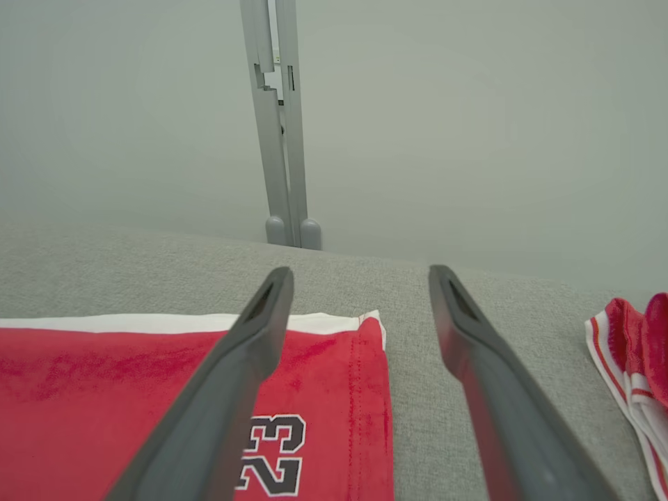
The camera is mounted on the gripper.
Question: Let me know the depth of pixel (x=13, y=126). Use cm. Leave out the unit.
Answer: 71.3

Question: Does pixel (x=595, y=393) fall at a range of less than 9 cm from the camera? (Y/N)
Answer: N.

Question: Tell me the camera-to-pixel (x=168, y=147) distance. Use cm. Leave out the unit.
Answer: 65.2

